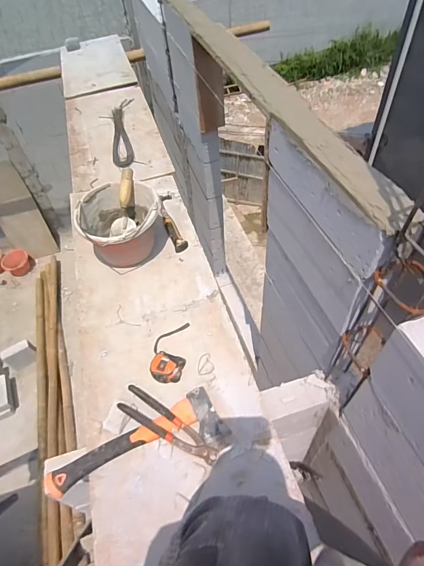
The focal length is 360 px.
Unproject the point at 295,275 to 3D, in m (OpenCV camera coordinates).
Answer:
(0.216, -0.021, 0.938)

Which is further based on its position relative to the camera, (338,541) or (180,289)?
(338,541)

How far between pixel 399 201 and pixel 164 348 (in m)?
0.598

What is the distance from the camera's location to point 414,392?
59.2cm

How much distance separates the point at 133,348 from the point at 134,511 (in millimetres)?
332

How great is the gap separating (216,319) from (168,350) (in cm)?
14.6

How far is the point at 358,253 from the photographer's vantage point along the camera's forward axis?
2.036ft

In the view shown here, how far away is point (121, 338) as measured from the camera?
2.960 ft

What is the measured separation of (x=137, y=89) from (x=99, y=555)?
1.893 m

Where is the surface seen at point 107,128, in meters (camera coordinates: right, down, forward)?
(-0.468, -0.690, 1.561)

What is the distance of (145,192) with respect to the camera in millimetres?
1081

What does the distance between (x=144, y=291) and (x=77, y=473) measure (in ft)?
1.473

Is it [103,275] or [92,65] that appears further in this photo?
[92,65]

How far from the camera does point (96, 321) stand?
0.927 metres

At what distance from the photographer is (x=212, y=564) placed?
0.367 m

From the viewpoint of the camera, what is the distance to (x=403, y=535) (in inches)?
30.87

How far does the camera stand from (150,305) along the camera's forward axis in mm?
967

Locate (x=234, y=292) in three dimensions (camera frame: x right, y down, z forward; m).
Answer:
(0.130, 0.051, 2.168)

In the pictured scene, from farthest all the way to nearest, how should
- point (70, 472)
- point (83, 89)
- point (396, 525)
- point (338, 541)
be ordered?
point (83, 89) → point (338, 541) → point (396, 525) → point (70, 472)

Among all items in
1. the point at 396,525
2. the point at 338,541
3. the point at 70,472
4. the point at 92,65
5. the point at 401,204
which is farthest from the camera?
the point at 92,65

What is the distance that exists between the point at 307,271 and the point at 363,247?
0.847 feet

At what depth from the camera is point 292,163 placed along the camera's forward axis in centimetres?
75.1
